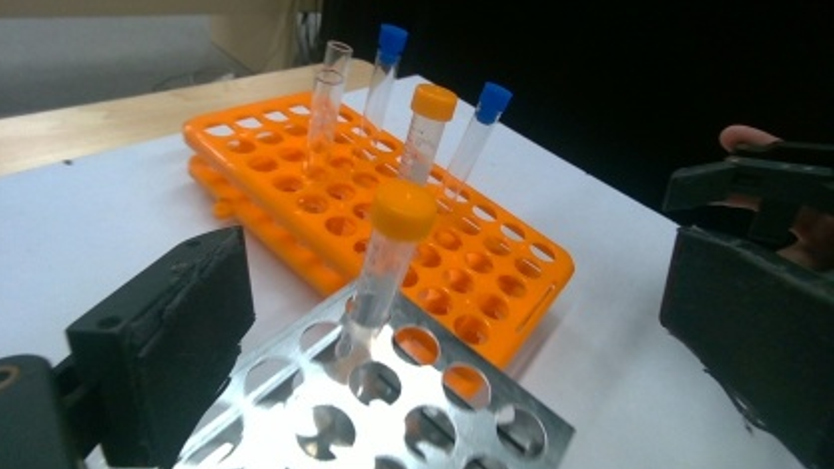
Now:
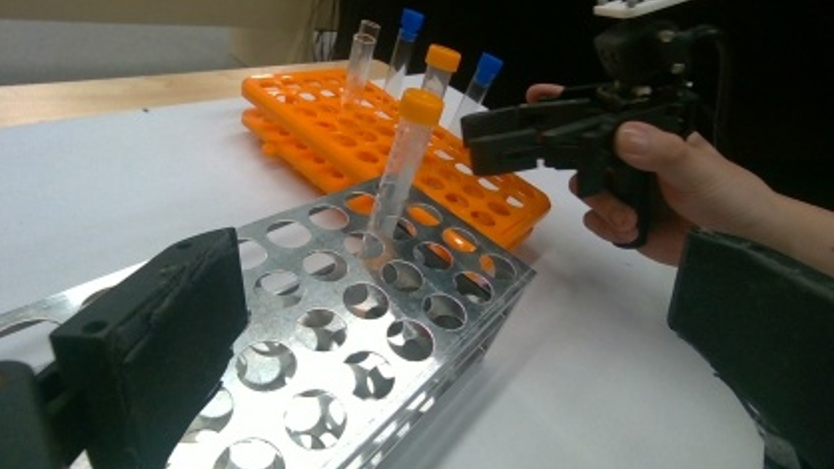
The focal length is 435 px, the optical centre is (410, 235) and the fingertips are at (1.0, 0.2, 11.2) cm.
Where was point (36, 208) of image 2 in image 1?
out of view
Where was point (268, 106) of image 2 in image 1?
[215, 159]
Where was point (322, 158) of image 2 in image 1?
[284, 227]
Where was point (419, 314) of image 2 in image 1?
out of view
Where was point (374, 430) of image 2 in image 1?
out of view
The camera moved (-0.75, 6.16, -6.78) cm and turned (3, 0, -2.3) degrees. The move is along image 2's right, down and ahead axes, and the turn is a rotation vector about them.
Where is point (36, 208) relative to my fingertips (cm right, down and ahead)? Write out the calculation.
Match in image 1: out of view, so can't triangulate
Depth by eye ≈ 25.2 cm
Right of the camera ≈ -21.9 cm
Down from the camera ≈ -1.6 cm
From the fingertips = (right, down, depth) - fingertips = (-21.9, -1.6, 25.2) - (1.0, 0.2, 11.2) = (-22.9, -1.8, 14.0) cm
Would closing now pinch that exact spot? no
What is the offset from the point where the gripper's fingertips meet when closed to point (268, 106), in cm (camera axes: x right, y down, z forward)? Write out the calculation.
Match in image 1: (215, 159)
Lens distortion: small
Without the rotation = (215, 159) rotated by (-3, 0, 2.3) degrees = (219, 175)
Parallax in y = 175 - 106 = 69 px
Pixels from centre = 175 - 235 = -60 px
Depth = (focal length × move down - pixels from centre × move ahead) / parallax = (435 × 6.16 - (-60) × (-6.78)) / 69 = (2679.6 - 406.8) / 69 = 2272.8 / 69 = 32.9 cm
Right of the camera = (x - centre x) × depth / focal length = (268 - 410) × 32.9 / 435 = -10.7 cm
Down from the camera = (y - centre y) × depth / focal length = (106 - 235) × 32.9 / 435 = -9.8 cm
From the fingertips = (right, down, depth) - fingertips = (-10.7, -9.8, 32.9) - (1.0, 0.2, 11.2) = (-11.7, -10.0, 21.7) cm
Would closing now pinch that exact spot? no
